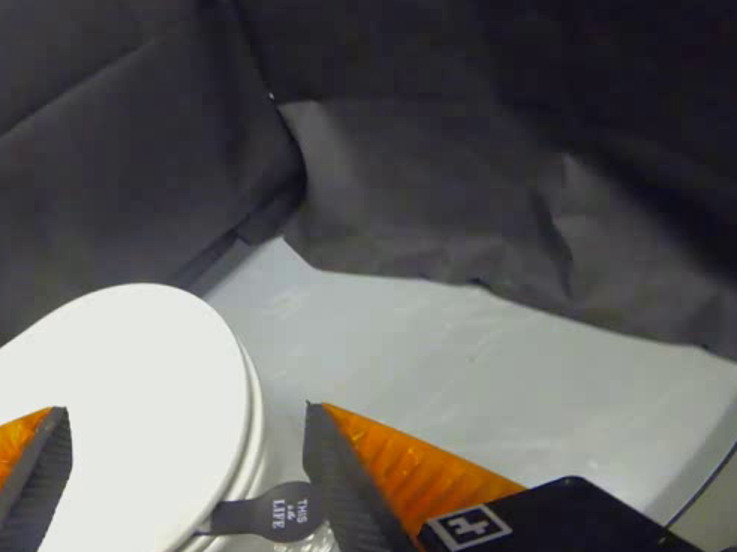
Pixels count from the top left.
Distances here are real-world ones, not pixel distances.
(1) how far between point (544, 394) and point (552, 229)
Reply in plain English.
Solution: Measured point to point, point (544, 394) and point (552, 229) are 0.271 meters apart.
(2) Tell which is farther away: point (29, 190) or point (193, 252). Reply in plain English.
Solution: From the camera's viewpoint, the farther of point (29, 190) and point (193, 252) is point (193, 252).
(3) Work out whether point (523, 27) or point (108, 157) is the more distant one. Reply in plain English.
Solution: Ranking point (523, 27) and point (108, 157) by depth, the farther comes out as point (108, 157).
